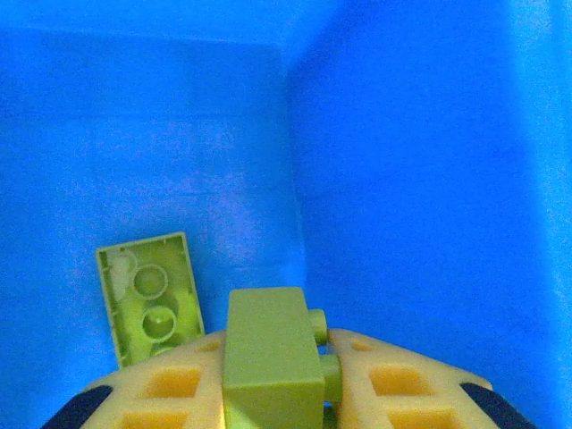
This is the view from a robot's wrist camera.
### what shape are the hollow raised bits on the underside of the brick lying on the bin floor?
round

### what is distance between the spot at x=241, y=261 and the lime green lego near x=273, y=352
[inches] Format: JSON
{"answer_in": 3.1}

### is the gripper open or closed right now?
it's closed around a green brick.

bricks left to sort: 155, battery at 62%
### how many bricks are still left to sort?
there are 155 bricks left to sort.

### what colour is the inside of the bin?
bright blue

